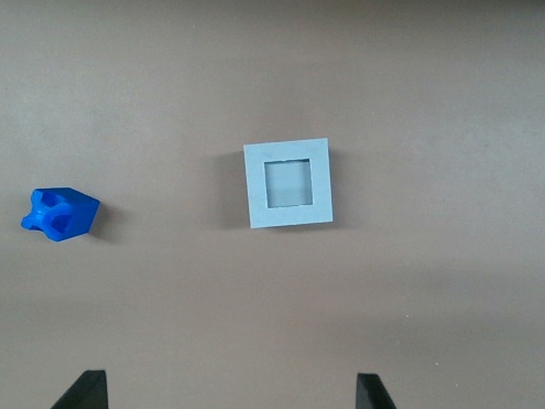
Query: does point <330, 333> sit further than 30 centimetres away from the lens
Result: yep
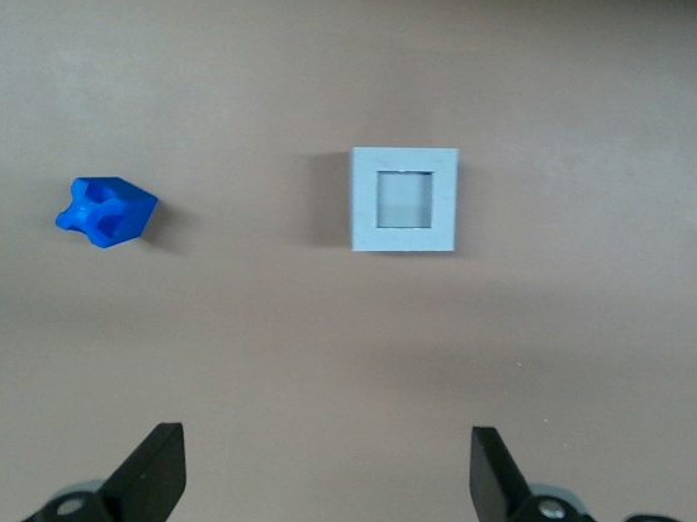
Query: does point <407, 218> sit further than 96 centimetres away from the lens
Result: nope
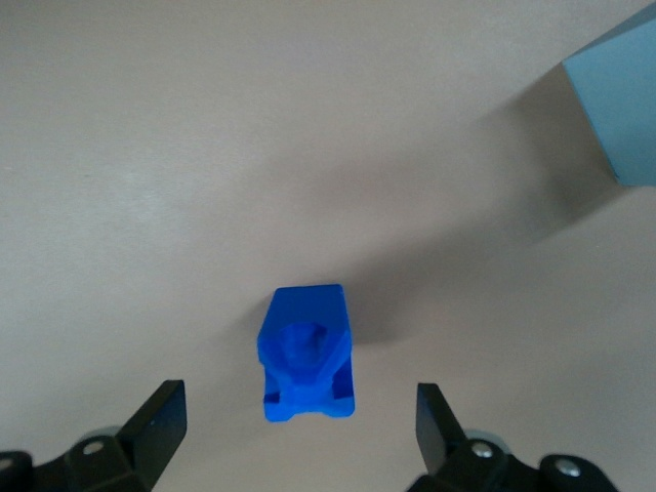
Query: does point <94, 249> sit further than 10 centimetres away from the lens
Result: yep
